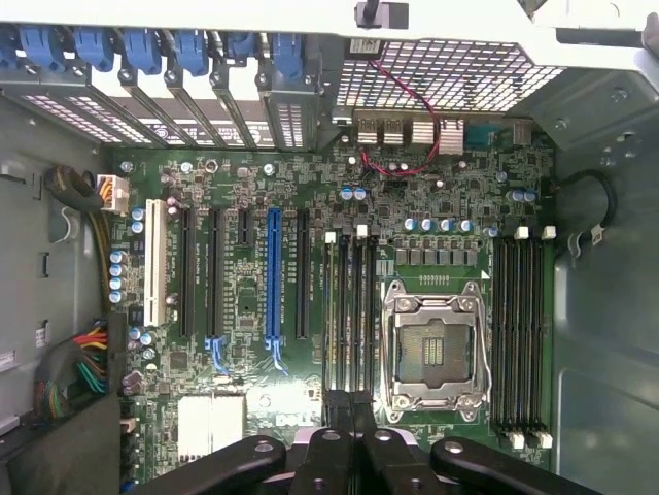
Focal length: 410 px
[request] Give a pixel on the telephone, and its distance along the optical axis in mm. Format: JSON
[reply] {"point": null, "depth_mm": null}
[request] Which object lies further away from the lens, pixel (635, 32) or the motherboard at (248, 299)? Format: JSON
[reply] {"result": "motherboard at (248, 299)"}
